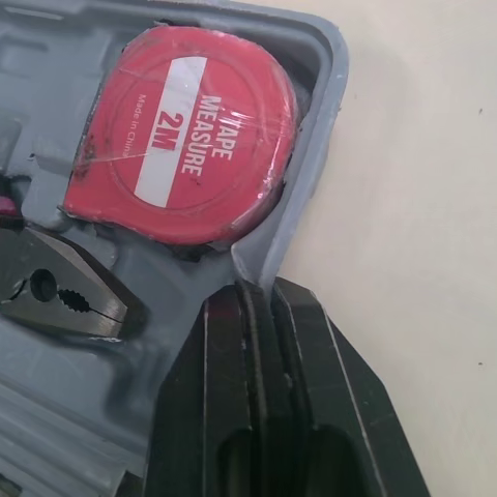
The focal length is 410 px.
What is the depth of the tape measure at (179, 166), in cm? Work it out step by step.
True size ~ 5.3 cm
Edges: (158, 240), (220, 32)
Size in pixels = sqrt((220 - 158)**2 + (240 - 32)**2) = 217 px
Distance = focal length * true size / size in pixels = 410 * 5.3 / 217 = 10.0 cm
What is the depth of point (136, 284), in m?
0.12
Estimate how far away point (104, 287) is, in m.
0.10
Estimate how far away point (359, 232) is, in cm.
10.7
